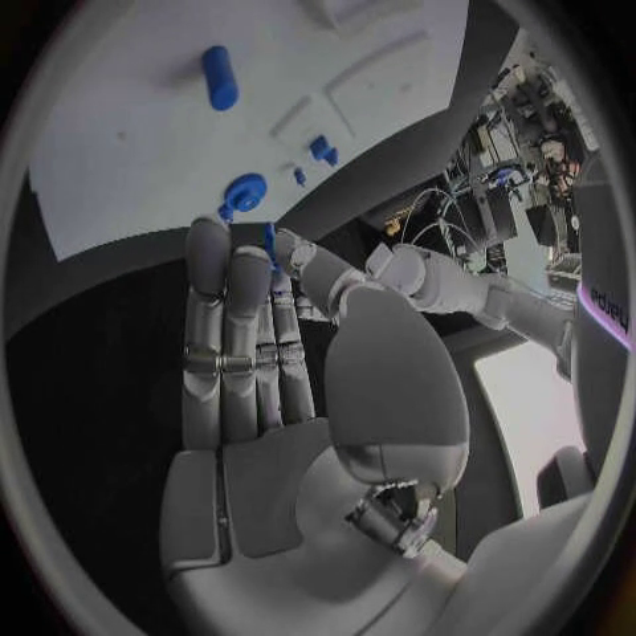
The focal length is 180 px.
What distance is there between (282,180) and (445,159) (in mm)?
504

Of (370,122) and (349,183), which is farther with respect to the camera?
(349,183)

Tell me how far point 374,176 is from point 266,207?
0.895 ft

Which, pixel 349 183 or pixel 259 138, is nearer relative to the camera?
pixel 259 138

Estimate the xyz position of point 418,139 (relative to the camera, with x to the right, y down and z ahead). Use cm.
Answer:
(20.7, -28.2, 24.9)

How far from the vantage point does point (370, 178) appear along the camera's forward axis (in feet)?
1.23

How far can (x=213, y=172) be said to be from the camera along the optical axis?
0.16 m

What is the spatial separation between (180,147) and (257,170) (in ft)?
0.36

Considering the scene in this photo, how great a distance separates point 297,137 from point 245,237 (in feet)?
0.85

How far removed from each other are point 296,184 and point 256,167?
0.11 metres

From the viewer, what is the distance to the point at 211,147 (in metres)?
0.12

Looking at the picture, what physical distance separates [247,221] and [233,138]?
195 mm

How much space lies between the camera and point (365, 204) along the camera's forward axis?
0.58 m

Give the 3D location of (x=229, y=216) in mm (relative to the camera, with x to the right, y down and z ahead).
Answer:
(-123, -118, 228)

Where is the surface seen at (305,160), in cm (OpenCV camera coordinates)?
(-1.2, -18.4, 22.3)

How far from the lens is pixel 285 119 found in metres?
0.14

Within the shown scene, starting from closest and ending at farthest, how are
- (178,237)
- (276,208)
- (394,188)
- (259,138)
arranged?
1. (259,138)
2. (178,237)
3. (276,208)
4. (394,188)

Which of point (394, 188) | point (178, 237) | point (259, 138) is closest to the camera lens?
point (259, 138)

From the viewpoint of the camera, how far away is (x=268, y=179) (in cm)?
22.7

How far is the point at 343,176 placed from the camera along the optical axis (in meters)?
0.33

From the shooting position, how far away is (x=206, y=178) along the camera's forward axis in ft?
0.52

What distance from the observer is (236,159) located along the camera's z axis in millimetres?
159

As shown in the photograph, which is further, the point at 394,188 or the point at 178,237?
the point at 394,188
